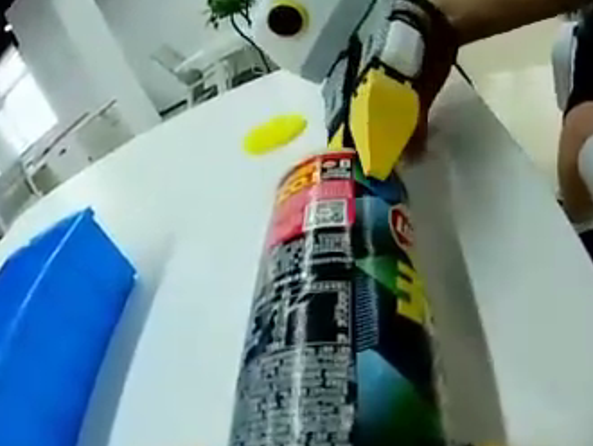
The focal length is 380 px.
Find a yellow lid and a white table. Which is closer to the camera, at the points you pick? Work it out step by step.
Yellow lid: pixel (275, 132), depth ≈ 38.1 cm
White table: pixel (193, 240), depth ≈ 29.1 cm
Depths: 29.1 < 38.1
Closer: white table
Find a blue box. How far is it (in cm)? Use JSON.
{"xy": [22, 356], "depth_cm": 15.8}
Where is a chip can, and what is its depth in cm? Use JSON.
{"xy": [335, 374], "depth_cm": 8.8}
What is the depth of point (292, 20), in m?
0.198
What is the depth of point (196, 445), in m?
0.160
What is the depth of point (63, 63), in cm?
266.3
